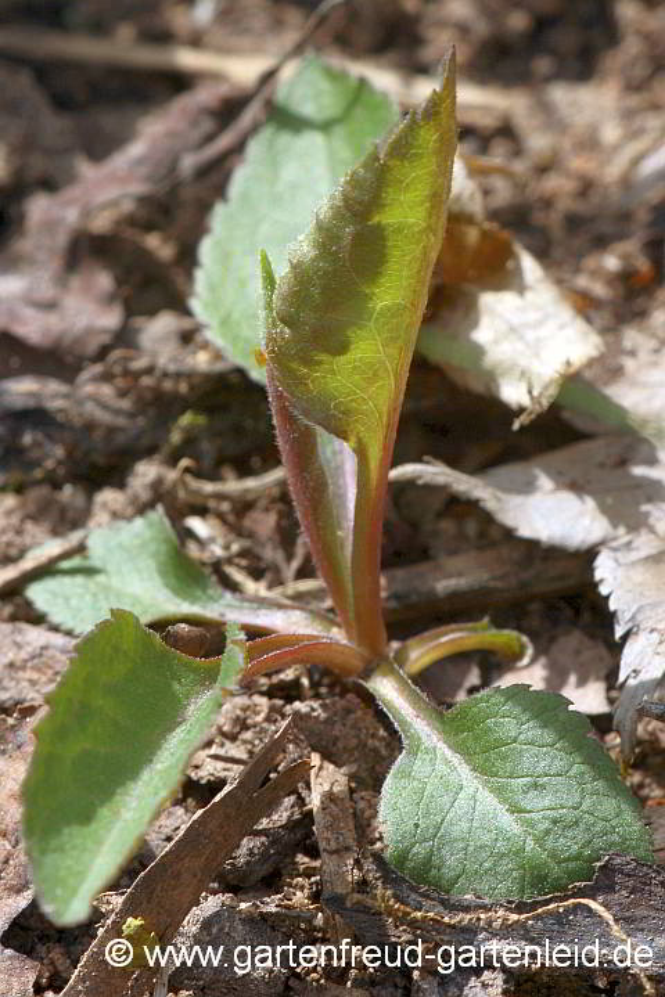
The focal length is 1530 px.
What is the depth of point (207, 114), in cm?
29.2
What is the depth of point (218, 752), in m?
0.201
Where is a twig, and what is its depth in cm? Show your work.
Pixel: (187, 868)
Edges: (76, 996), (290, 724)
Size in the image = sqrt((290 - 76)^2 + (996 - 724)^2) = 346 px
Real size: about 4.2 cm
Distance from the camera = focal length * real size / size in the image = 1530 * 4.2 / 346 = 18.6 cm
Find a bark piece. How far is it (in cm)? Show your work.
Pixel: (334, 835)
Edges: (327, 762), (342, 938)
Size in the image = sqrt((342 - 327)^2 + (938 - 762)^2) = 177 px
Real size: about 2.2 cm
Distance from the camera = focal length * real size / size in the image = 1530 * 2.2 / 177 = 19.0 cm
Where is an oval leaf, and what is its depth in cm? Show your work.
Pixel: (112, 756)
Edges: (43, 909), (165, 645)
Size in the image = sqrt((165 - 43)^2 + (909 - 645)^2) = 291 px
Real size: about 3.2 cm
Distance from the camera = focal length * real size / size in the image = 1530 * 3.2 / 291 = 16.8 cm
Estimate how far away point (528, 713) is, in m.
0.187
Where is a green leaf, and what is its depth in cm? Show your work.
Pixel: (366, 319)
Edges: (349, 634), (449, 65)
Size in the image = sqrt((449 - 349)^2 + (634 - 65)^2) = 578 px
Real size: about 6.7 cm
Distance from the camera = focal length * real size / size in the image = 1530 * 6.7 / 578 = 17.7 cm
